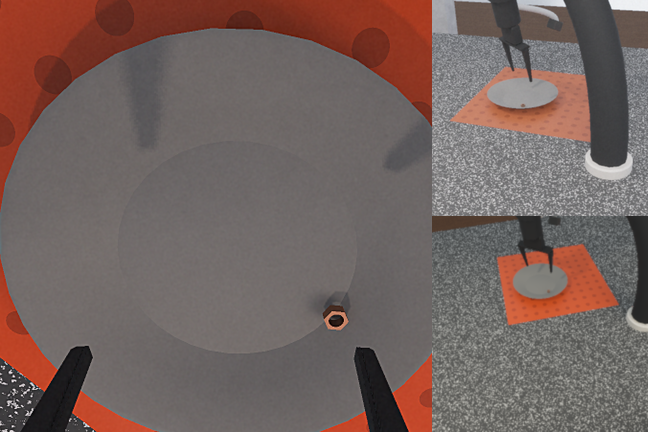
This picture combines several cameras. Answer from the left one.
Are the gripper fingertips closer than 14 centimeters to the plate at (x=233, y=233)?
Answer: yes
